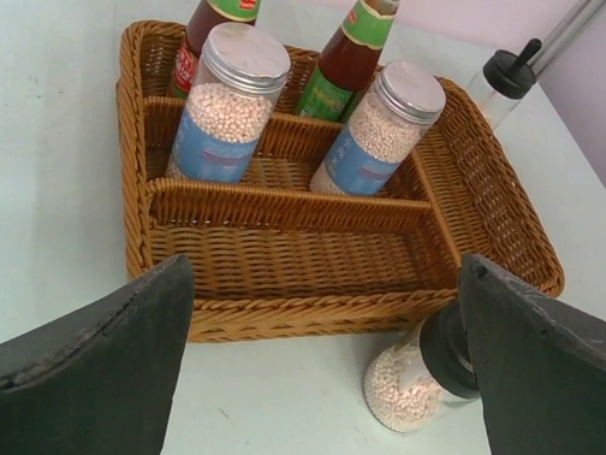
(1) How far away does the surface at column 491, row 23 sit from the point where this was shot in mm? A rough figure will do.
Solution: 815 mm
(2) How far away does the surface at column 571, row 129 sit from the point where this was shot in mm? A rough figure will do.
Solution: 856 mm
(3) How far away does the surface at column 286, row 234 sit from the point where this was shot in mm? A rough figure will do.
Solution: 460 mm
